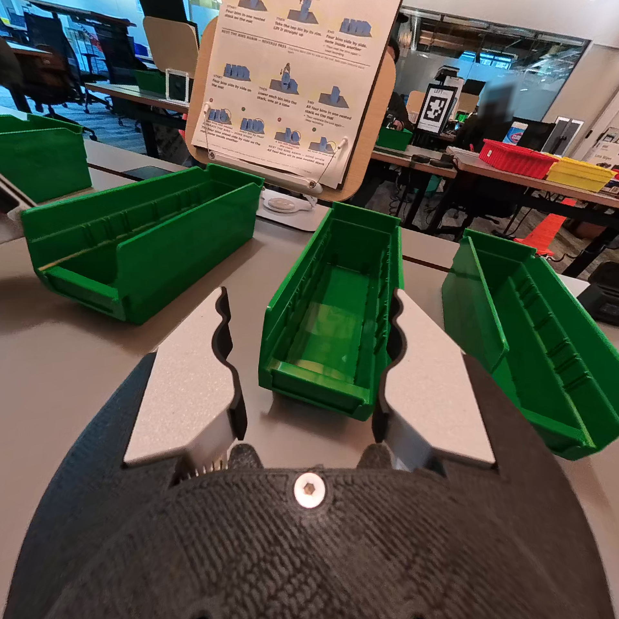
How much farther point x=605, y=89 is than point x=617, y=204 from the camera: 325.2 cm.
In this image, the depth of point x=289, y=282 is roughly 21.8 cm.
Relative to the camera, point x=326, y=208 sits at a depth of 65.2 cm.
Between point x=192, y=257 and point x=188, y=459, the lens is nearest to point x=188, y=459.
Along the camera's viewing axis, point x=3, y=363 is 22.8 cm out.
